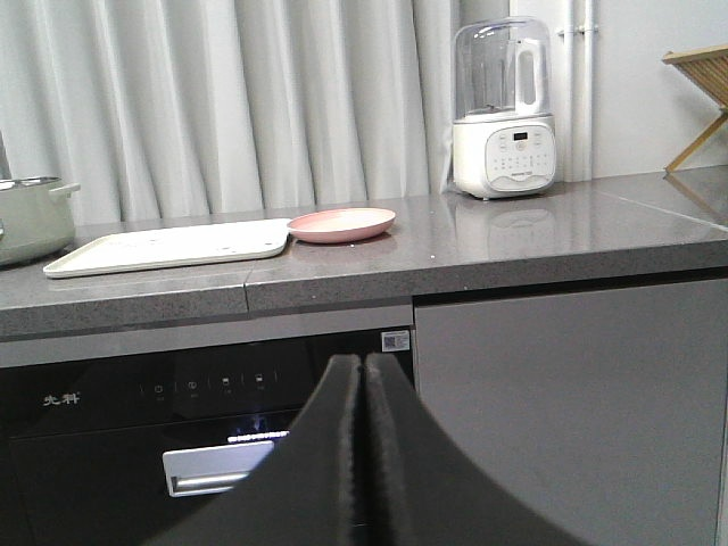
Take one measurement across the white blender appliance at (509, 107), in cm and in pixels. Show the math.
True size ≈ 20.7 cm
Opposite edges: (455, 110), (549, 105)
Size in pixels = √((549 - 455)² + (110 - 105)²) = 94 px
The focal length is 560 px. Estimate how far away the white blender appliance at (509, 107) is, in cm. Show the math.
Depth = focal length · true size / size in pixels = 560 · 20.7 / 94 = 123.3 cm
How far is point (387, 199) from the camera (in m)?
1.36
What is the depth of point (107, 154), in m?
1.34
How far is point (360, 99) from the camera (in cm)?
133.3
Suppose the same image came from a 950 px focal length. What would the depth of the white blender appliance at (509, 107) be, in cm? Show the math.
Depth = focal length · true size / size in pixels = 950 · 20.7 / 94 = 209.2 cm
